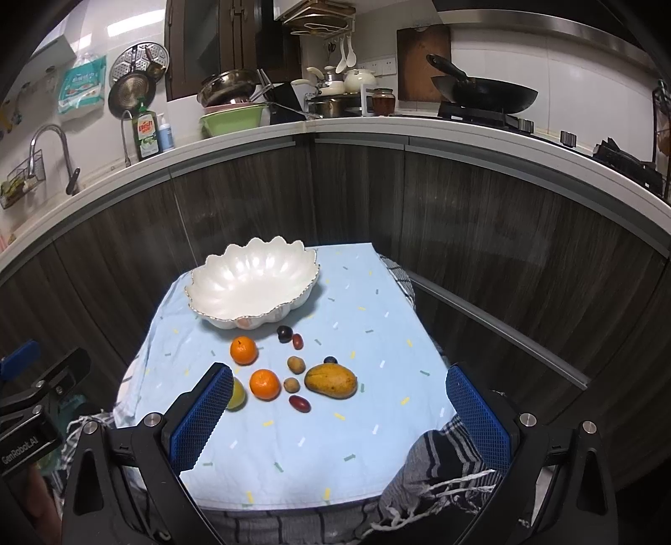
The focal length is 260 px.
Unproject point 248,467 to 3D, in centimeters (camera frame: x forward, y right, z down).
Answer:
(25.1, -11.3, 22.3)

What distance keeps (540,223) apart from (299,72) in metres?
1.426

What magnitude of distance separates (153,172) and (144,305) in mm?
383

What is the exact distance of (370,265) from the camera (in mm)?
592

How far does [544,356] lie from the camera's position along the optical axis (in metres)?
0.410

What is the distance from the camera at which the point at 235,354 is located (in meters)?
0.377

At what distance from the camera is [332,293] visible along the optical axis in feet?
1.724

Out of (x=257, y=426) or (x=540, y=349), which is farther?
(x=540, y=349)

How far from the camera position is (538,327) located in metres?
0.408

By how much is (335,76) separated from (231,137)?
80.6 centimetres

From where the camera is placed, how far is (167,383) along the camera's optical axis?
0.346m

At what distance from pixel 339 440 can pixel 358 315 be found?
0.236 metres

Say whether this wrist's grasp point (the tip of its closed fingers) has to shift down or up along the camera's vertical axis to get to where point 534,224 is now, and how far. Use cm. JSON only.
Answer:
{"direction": "up", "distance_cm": 14.7}

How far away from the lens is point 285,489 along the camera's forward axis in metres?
0.230

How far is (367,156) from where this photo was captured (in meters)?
0.582

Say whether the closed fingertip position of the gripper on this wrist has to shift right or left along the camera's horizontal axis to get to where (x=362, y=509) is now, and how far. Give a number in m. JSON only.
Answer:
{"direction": "right", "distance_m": 0.025}

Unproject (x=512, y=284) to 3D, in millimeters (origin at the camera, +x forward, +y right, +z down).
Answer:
(430, 341, -8)

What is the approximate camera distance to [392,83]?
0.892 meters

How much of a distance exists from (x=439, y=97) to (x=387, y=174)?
0.609 metres

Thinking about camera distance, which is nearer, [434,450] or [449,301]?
[434,450]

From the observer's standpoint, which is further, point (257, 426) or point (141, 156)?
point (141, 156)

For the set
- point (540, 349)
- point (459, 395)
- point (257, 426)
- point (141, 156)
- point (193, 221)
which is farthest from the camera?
point (141, 156)

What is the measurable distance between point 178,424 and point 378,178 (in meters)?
0.633

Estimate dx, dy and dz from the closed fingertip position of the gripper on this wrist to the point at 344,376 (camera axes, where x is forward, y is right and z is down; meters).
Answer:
(0.201, 0.006, 0.081)

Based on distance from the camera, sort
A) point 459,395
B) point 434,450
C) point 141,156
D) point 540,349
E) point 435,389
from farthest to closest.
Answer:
point 141,156 > point 540,349 > point 435,389 > point 434,450 > point 459,395

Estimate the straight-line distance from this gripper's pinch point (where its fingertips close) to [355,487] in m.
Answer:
0.217

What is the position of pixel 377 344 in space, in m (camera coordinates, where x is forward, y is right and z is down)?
(0.409, 0.061, 0.091)
